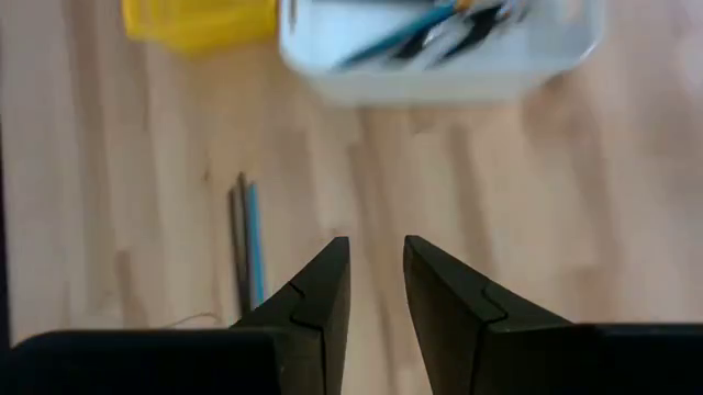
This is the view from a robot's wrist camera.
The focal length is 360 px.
Going by depth from the camera, is point <598, 202> the nearer one relative to point <443, 263>? (yes/no)
no
What's the z-distance of point <229, 156> from the camera? No need to be exact.
12 inches
Along the viewing direction, how far away is point <610, 187>? No need to be exact.
11 inches
Find the real distance, not the image one, between point <683, 239> and point <229, 156>. No need to be exact.
15 inches
Please tell me the depth of point <627, 293> as seen from the camera. No need to be exact.
11 inches
Depth to point <683, 239>, please. No need to be exact.
11 inches
Check whether the distance from the camera to point <59, 140> is below 10 inches. (yes/no)
no
